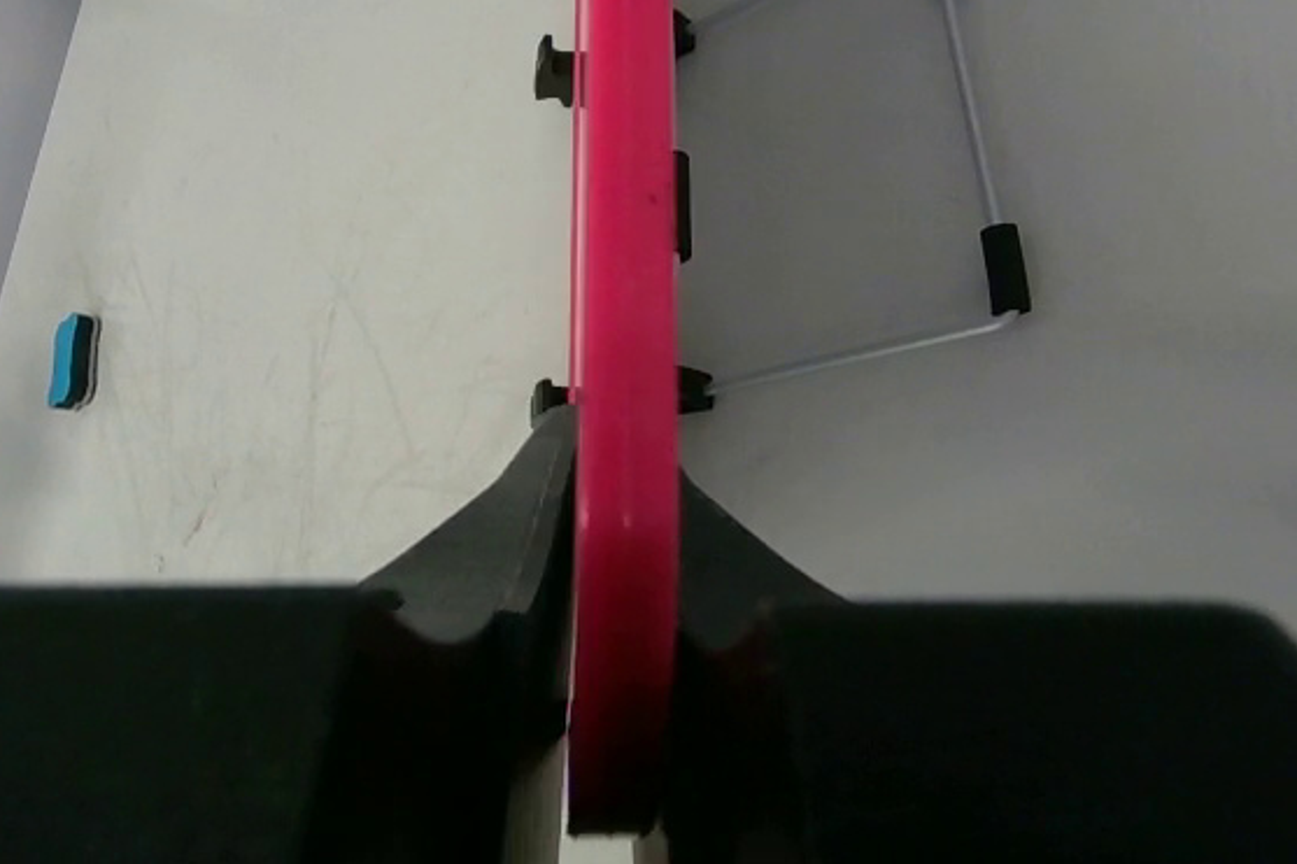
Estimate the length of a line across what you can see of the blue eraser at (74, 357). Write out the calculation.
True span ≈ 7.1 cm
Endpoints: (70, 407), (79, 315)
Apparent span = √((79 − 70)² + (407 − 315)²) = 92 px
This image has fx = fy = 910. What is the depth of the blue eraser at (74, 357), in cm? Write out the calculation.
Distance from the camera = focal length × true span / apparent span = 910 × 7.1 / 92 = 70.2 cm
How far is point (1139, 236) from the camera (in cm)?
24.8
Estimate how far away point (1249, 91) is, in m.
0.239
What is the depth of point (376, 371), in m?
0.459
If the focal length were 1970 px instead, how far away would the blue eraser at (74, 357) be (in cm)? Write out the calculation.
Distance from the camera = focal length × true span / apparent span = 1970 × 7.1 / 92 = 152.0 cm
